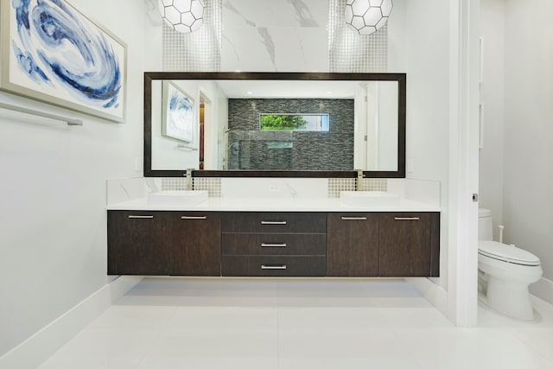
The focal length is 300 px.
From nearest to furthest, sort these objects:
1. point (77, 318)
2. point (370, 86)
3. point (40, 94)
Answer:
point (40, 94) → point (77, 318) → point (370, 86)

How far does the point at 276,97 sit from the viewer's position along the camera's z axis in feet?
9.43

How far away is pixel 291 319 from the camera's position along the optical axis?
2.18 meters

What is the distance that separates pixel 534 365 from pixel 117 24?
3.60 metres

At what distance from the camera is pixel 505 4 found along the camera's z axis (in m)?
2.85

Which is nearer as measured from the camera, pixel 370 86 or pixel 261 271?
pixel 261 271

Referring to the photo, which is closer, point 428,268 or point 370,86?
point 428,268

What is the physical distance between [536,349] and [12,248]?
297cm

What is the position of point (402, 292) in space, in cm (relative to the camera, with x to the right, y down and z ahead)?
(112, 96, 266)

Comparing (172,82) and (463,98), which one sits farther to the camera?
(172,82)

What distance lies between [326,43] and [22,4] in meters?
2.27

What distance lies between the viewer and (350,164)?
9.48 feet

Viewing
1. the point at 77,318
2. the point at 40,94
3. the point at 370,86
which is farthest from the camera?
the point at 370,86

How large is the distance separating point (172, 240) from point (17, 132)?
1.15 metres

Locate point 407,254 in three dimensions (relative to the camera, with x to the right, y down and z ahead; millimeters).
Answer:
(1002, 536, 2291)

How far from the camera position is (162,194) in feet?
8.00

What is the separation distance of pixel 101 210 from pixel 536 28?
150 inches

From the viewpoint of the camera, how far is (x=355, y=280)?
2.89m

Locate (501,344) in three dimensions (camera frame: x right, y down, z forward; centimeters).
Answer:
(140, 99, 186)

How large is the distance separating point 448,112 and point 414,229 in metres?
0.89

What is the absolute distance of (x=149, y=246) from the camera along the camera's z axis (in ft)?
7.45

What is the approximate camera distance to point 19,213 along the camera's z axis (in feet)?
4.99

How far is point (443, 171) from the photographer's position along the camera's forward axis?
2.24 meters
